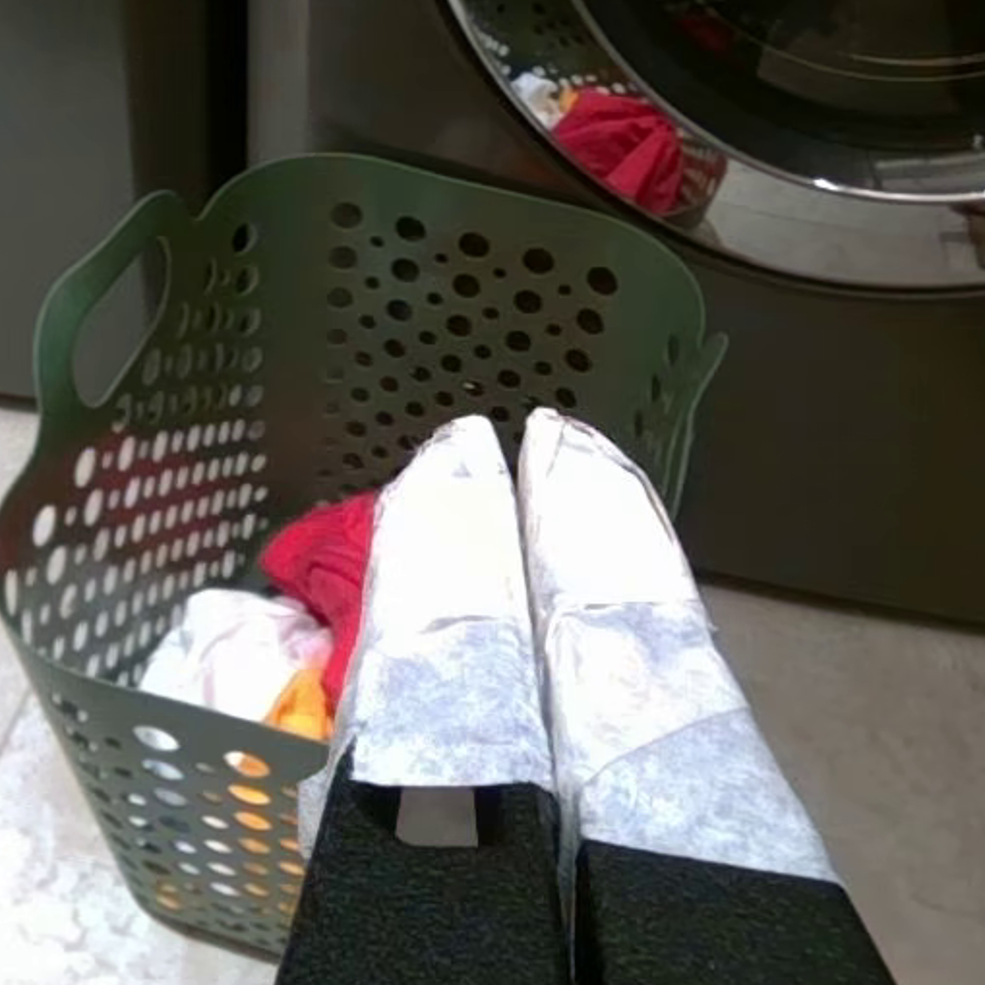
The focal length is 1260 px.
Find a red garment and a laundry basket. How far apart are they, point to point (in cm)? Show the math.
Red garment: at (614, 134), depth ≈ 67.8 cm
Laundry basket: at (399, 298), depth ≈ 78.2 cm
Gap in the image plane ≈ 13.8 cm
Depth gap = 78.2 - 67.8 = 10.4 cm
Distance = sqrt(gap in the image plane^2 + depth gap^2) = sqrt(13.8^2 + 10.4^2) = 17.3 cm
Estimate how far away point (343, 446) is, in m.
0.873
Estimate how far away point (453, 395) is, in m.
0.818
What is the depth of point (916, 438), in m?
0.800
